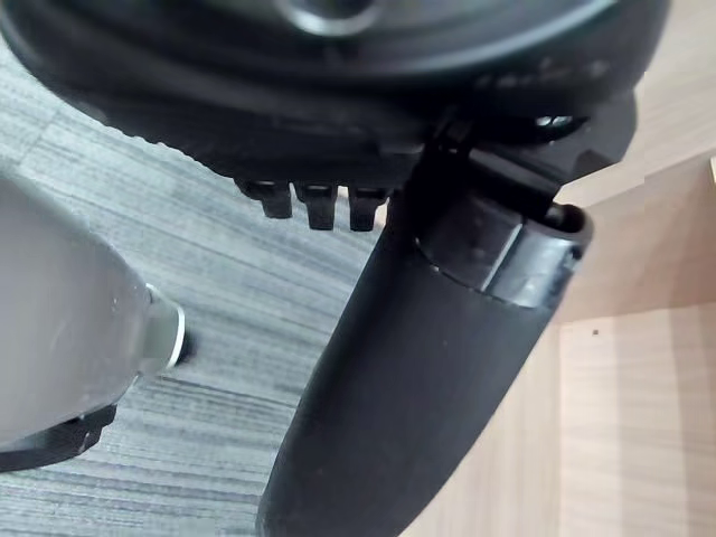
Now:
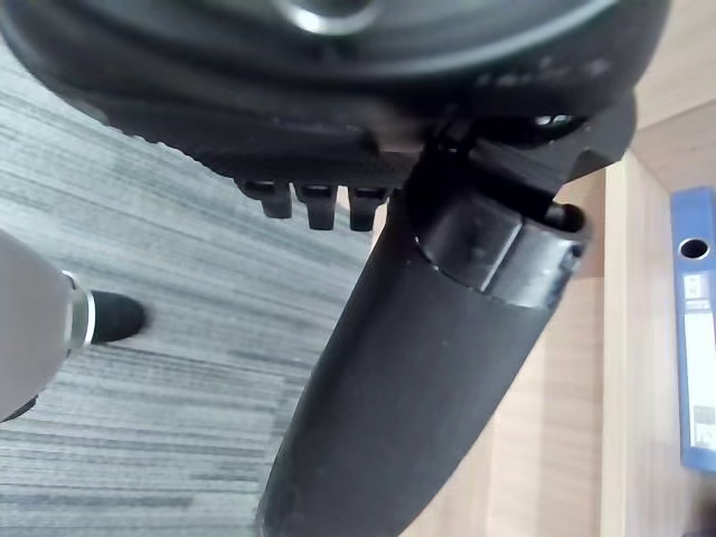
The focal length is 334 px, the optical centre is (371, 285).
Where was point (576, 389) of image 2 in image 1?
[662, 437]
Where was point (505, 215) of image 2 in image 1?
on the gripper
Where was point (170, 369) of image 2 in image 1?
[213, 403]
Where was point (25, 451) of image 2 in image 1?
[52, 493]
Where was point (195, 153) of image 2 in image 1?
on the gripper
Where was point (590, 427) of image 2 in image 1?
[684, 482]
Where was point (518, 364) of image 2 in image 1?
on the gripper
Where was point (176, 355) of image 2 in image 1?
[220, 387]
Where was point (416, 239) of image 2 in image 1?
on the gripper
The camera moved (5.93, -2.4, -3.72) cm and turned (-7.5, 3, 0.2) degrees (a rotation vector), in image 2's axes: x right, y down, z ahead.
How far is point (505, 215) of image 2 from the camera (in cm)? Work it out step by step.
In image 1: it moves with the camera, so can't triangulate
Depth by eye ~ 4.4 cm
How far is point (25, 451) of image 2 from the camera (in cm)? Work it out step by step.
In image 1: (52, 493)
Lens distortion: too large to triangulate
Depth by eye ~ 40.4 cm
